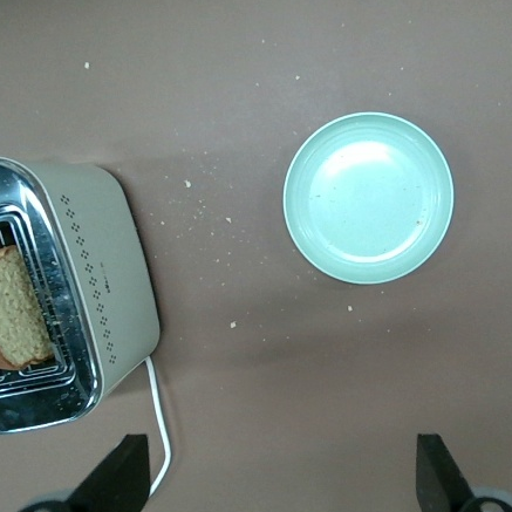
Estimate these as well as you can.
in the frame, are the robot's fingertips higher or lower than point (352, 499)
In the frame, the robot's fingertips appear higher than point (352, 499).
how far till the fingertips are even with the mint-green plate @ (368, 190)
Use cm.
39.3 centimetres from the fingertips.
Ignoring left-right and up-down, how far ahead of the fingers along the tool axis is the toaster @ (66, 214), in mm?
Around 253 millimetres to go.
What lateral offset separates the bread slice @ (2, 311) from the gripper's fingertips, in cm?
Looks like 25.3 centimetres to the left.
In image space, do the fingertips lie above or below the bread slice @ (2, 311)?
In the photo, the fingertips are below the bread slice @ (2, 311).
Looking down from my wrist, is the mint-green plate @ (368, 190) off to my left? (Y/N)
N
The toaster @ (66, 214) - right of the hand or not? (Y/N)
N
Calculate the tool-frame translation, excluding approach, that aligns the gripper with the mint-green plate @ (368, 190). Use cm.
The gripper should go 7.6 centimetres to the right and 12.6 centimetres up.
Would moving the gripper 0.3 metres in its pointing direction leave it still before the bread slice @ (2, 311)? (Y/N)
N
